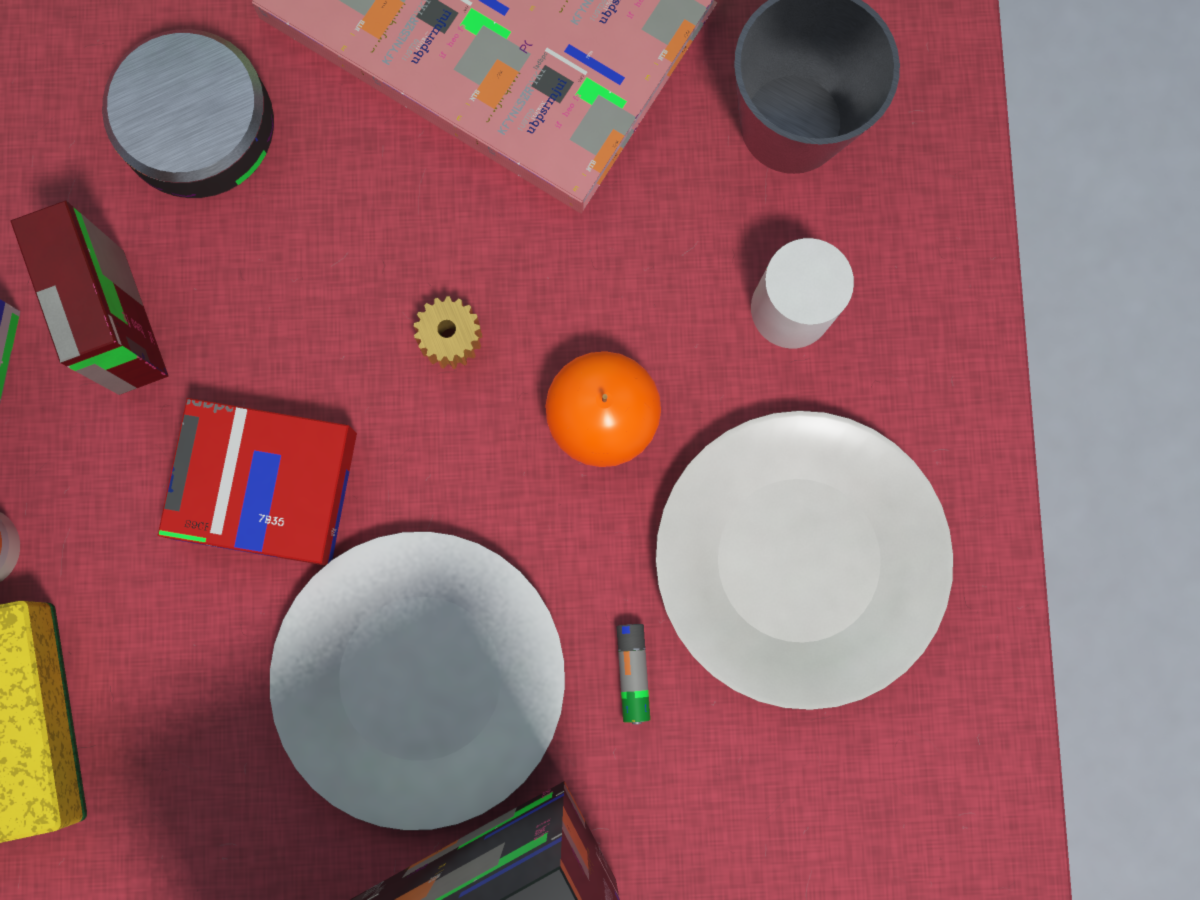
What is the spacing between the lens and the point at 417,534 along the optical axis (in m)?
0.715

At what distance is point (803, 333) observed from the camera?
28.14 inches

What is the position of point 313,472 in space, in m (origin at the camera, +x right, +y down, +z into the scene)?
(-0.147, 0.012, 0.707)

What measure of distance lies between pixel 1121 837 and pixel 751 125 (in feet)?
2.979

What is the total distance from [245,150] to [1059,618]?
3.078 feet

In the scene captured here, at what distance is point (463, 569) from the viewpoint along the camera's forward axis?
28.28 inches

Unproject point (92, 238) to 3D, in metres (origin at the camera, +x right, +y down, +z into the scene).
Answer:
(-0.253, -0.106, 0.688)

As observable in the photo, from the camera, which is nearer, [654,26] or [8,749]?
[8,749]

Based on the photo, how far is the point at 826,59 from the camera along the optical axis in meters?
0.746

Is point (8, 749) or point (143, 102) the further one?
point (143, 102)

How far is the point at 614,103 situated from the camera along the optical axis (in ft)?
2.450

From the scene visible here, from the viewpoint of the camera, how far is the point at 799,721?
0.724m

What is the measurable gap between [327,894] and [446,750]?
0.309 feet

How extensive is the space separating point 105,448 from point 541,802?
29.9 centimetres

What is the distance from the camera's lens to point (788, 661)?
719 millimetres

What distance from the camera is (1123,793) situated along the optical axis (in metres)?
1.318

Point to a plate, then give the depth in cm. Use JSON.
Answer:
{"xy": [804, 560], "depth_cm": 73.1}
